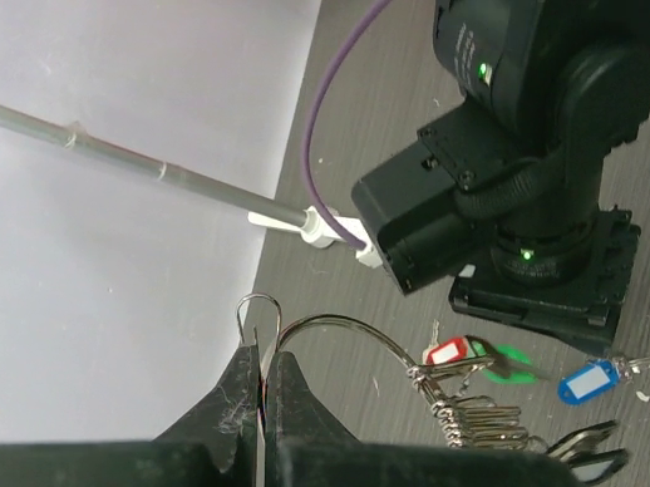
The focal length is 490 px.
To pick up the blue tag, how wide is it across? Measure in m. No need to be exact. Reply in plain English. -> 0.02 m or so.
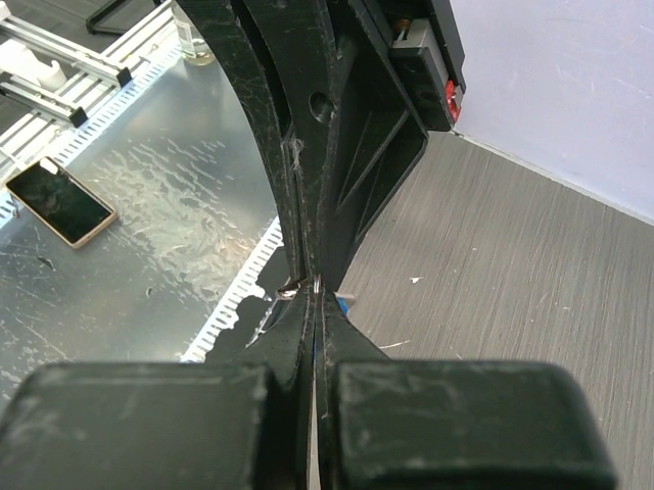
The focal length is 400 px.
To pick up the phone, how wide is it across? Measure in m. No need to be exact. Reply in plain English. -> 0.08 m or so.
